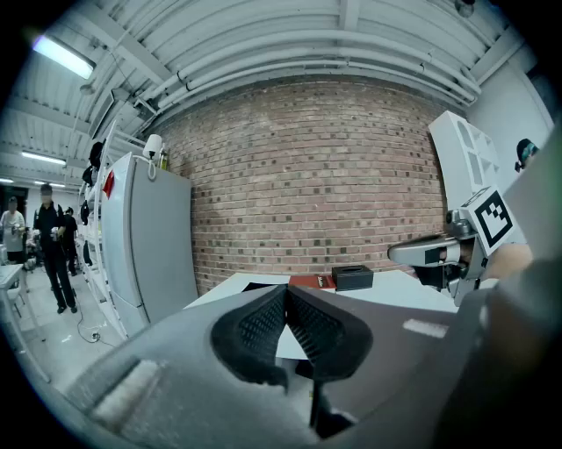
How far off is the surface at (216, 231) from the surface at (241, 227) (cm)?
Around 22.9 cm, point to point.
Depth estimate for the surface at (290, 238), please. (Unit: cm)
It's 89.2 cm away.
How far away from the viewer does the surface at (241, 227) sit (cm)?
Maybe 94.5 cm.
Farther one, the surface at (176, 201) or the surface at (181, 125)?
the surface at (181, 125)
Tell me the distance between the surface at (290, 238) and the surface at (176, 201). (Unit: cm)
My estimate is 85.6 cm.
Give me the range from the camera to the surface at (234, 204). (Unit: cm)
I'd say 95.2 cm.
How far off is the surface at (216, 231) from whoever took this picture (cm)?
It's about 97.9 cm away.
Say how far the surface at (214, 233) is from the surface at (234, 204). (Unit: cm)
That's roughly 28.4 cm.
